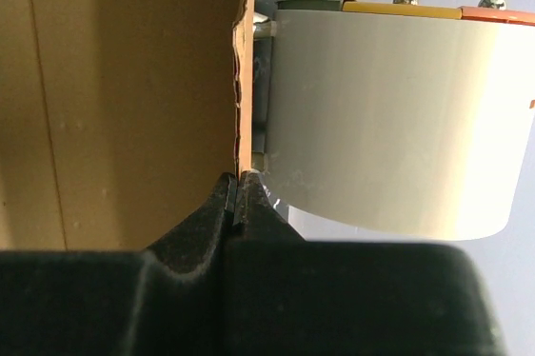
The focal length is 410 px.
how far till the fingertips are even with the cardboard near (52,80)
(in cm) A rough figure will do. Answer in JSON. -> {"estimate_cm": 5}
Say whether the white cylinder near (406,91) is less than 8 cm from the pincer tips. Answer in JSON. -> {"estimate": false}
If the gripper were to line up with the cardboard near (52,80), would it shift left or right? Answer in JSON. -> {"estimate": "left"}
